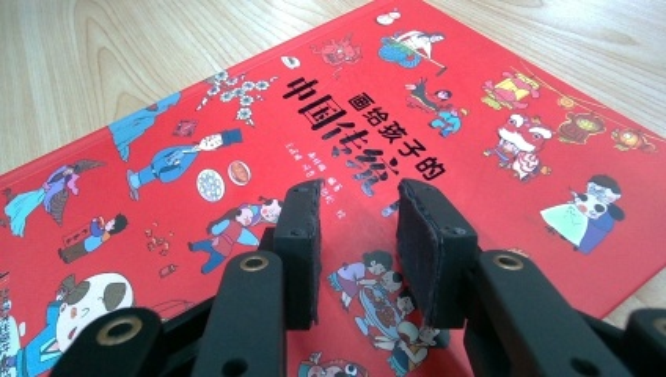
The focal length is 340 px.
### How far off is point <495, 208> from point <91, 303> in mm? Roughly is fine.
138

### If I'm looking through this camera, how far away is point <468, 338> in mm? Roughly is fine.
70

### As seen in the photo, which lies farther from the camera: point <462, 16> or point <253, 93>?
point <462, 16>

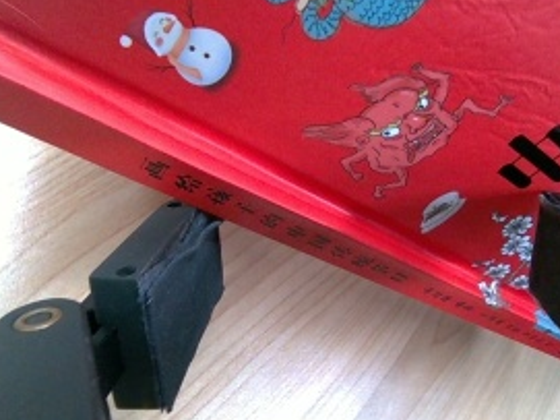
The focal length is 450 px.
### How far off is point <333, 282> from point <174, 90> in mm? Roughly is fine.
125

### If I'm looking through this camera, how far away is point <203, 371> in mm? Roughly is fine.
152

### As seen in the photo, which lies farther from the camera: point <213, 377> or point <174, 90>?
point <213, 377>

